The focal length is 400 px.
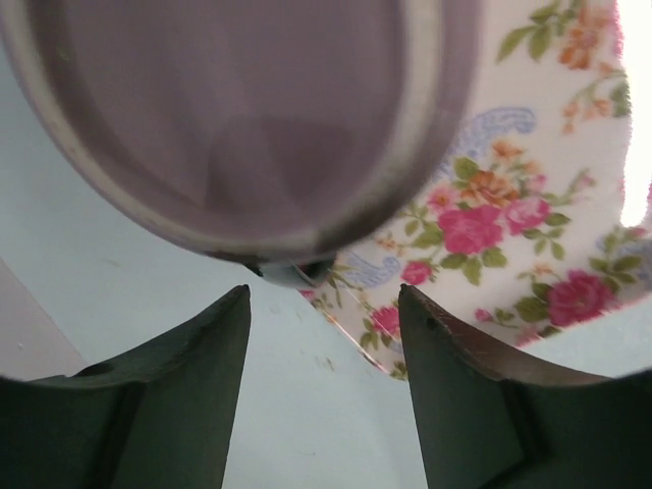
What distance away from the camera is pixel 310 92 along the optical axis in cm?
6.2

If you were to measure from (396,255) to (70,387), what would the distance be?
0.136 m

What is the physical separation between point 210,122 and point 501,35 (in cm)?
10.6

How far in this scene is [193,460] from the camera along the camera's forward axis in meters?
0.091

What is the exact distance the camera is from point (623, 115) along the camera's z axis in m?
0.131

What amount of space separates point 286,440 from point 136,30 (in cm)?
26.9

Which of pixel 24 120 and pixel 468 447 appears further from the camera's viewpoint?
pixel 24 120

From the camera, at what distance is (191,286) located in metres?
0.213

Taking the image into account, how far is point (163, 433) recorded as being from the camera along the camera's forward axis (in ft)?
0.250

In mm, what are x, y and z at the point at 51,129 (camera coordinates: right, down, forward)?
(-51, -22, 72)

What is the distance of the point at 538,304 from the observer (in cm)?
17.2

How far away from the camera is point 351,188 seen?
0.228ft

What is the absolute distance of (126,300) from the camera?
0.748 feet

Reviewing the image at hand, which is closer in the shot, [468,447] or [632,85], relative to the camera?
[468,447]

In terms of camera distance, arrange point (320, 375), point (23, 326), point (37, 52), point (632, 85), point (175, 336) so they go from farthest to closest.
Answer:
point (23, 326)
point (320, 375)
point (632, 85)
point (175, 336)
point (37, 52)

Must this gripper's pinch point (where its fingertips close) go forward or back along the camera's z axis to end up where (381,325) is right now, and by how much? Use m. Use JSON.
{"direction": "forward", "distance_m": 0.049}

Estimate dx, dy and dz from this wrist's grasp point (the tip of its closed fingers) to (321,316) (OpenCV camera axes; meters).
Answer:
(-0.002, 0.018, 0.056)

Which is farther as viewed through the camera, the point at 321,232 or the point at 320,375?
the point at 320,375

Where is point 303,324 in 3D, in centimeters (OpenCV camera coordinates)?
(-1.4, 4.1, 21.1)

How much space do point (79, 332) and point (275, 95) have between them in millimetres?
255

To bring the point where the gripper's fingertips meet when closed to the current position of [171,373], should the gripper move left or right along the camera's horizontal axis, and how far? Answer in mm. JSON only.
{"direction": "left", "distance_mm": 30}

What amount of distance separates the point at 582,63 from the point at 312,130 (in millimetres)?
111

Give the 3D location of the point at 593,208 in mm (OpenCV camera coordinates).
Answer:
(100, -15, 149)

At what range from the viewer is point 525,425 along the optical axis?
0.166 feet

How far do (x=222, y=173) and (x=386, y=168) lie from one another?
0.030 metres

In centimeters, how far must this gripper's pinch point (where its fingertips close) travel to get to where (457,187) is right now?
6.6

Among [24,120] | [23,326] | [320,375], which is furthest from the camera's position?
[23,326]
